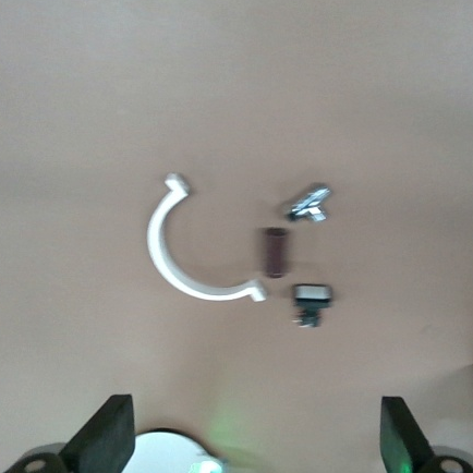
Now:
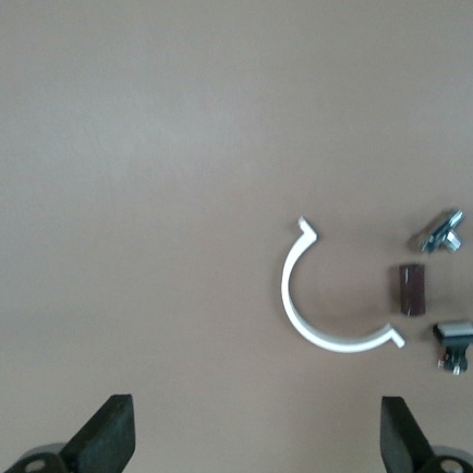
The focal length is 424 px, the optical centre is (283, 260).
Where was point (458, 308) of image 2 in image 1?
[318, 273]
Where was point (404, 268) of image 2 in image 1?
[270, 232]
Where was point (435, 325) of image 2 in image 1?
[295, 285]
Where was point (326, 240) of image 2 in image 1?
[200, 195]
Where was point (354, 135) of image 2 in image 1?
[231, 96]
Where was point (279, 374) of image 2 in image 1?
[152, 310]
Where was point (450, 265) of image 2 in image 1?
[314, 234]
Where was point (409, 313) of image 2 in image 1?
[272, 272]
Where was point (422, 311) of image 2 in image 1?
[284, 271]
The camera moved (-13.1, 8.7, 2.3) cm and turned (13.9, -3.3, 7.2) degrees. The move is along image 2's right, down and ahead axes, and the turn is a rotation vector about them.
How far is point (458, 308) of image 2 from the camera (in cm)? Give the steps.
In image 1: (318, 273)
Lens distortion: small
With the camera's turn undone = (318, 273) rotated by (-13.9, 3.3, -7.2) degrees = (353, 373)
Parallax in x = 353 − 458 = -105 px
Pixels from centre = 353 − 283 = 70 px
Depth = (focal length × move right − pixels from centre × move ahead) ÷ parallax = (424 × (-13.1) − 70 × 2.3) ÷ (-105) = (-5554.4 − 161) ÷ (-105) = -5715.4 ÷ (-105) = 54.4 cm
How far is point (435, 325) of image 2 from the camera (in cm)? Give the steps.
In image 1: (295, 285)
Lens distortion: small
With the camera's turn undone = (295, 285) rotated by (-13.9, 3.3, -7.2) degrees = (331, 388)
Parallax in x = 331 − 435 = -104 px
Pixels from centre = 331 − 283 = 48 px
Depth = (focal length × move right − pixels from centre × move ahead) ÷ parallax = (424 × (-13.1) − 48 × 2.3) ÷ (-104) = (-5554.4 − 110.4) ÷ (-104) = -5664.8 ÷ (-104) = 54.5 cm
